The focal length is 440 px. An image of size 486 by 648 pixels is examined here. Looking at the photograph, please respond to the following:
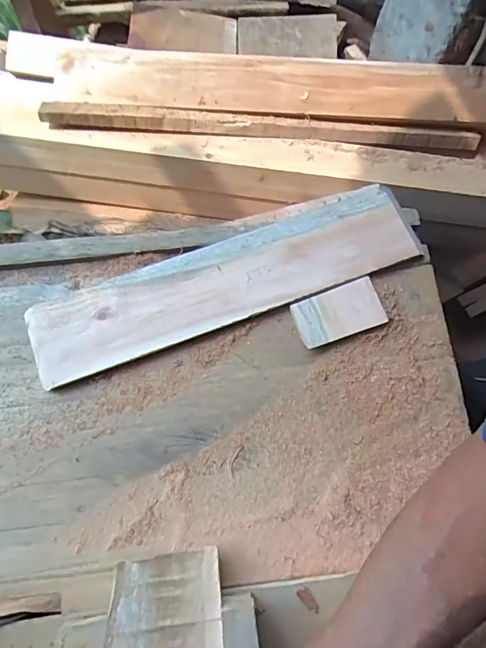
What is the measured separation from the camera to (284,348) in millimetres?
519

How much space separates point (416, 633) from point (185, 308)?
359 millimetres

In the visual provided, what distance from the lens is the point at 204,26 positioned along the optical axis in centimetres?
85.8

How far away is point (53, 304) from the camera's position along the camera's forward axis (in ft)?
1.687

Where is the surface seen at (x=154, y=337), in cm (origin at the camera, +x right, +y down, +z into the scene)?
(-10.0, 1.5, 50.4)

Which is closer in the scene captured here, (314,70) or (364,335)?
(364,335)

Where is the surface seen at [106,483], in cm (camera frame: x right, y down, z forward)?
(-14.6, 17.1, 47.3)

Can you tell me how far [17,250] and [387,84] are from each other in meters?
0.603

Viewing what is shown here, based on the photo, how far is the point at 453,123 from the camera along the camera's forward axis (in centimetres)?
71.3

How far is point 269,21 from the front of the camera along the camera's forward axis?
83.4cm

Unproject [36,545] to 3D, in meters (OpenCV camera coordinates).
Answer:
(-0.213, 0.229, 0.458)

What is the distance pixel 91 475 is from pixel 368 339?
0.344 metres

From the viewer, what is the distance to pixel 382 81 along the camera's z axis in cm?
69.9

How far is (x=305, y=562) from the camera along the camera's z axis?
17.89 inches

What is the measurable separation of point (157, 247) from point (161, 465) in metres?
0.261

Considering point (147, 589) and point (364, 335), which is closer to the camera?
point (147, 589)

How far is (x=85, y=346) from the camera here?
0.498 m

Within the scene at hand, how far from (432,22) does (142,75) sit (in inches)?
19.39

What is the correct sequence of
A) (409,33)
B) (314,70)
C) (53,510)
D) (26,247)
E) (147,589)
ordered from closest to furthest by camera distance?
(147,589)
(53,510)
(26,247)
(314,70)
(409,33)

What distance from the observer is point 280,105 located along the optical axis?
27.98 inches

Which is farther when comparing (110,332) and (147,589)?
(110,332)

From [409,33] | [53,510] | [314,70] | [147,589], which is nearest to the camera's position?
[147,589]
